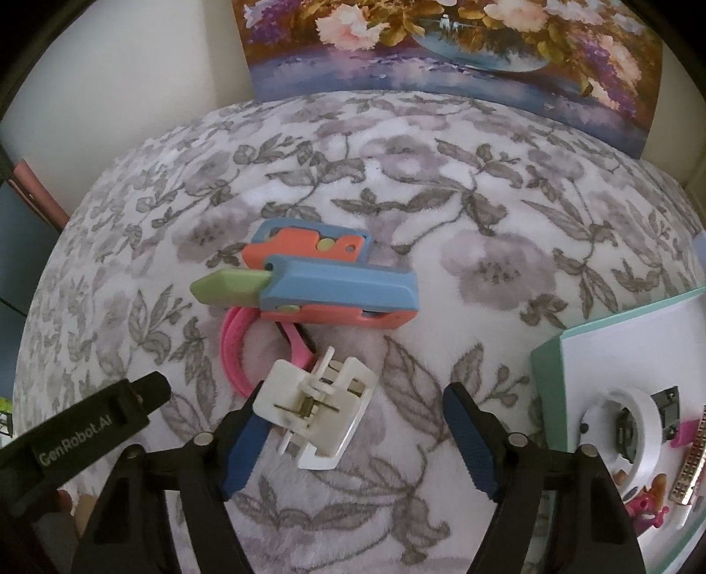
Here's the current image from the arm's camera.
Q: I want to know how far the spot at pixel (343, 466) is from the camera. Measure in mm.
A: 117 mm.
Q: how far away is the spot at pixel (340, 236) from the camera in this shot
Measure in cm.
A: 14.6 cm.
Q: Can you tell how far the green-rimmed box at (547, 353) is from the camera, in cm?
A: 10.5 cm.
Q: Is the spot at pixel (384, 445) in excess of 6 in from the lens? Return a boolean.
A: False
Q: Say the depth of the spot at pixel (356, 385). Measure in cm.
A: 11.6 cm.
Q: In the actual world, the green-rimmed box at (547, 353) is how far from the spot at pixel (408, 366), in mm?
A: 71 mm.
